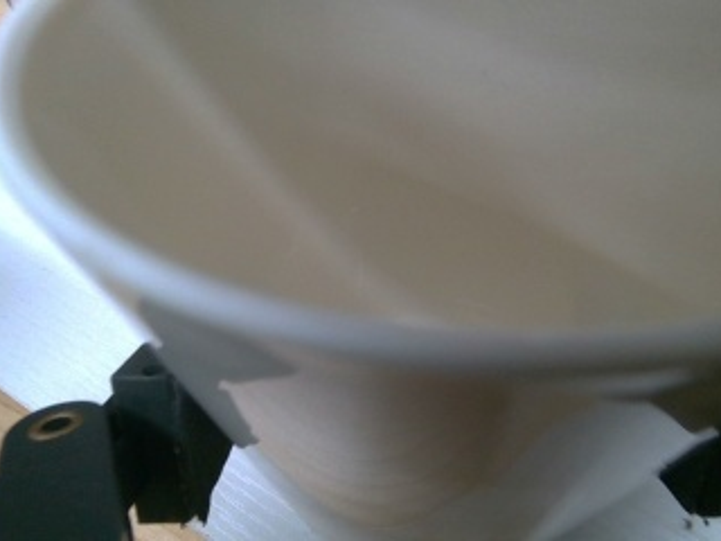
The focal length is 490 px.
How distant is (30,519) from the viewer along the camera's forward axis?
1.90 inches

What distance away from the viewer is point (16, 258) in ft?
0.523

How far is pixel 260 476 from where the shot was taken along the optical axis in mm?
91

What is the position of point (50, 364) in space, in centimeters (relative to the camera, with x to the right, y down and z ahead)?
(-7.9, 2.4, 12.8)

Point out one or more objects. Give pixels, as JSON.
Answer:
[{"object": "open paper cup", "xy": [444, 258]}]

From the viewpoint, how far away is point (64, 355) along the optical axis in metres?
0.124

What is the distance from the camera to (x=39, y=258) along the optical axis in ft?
0.521

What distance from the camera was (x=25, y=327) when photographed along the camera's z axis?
144 mm

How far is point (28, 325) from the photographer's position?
144 mm

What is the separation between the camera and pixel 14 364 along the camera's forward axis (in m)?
0.137

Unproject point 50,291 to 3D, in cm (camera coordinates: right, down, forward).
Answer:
(-9.1, 0.6, 14.8)
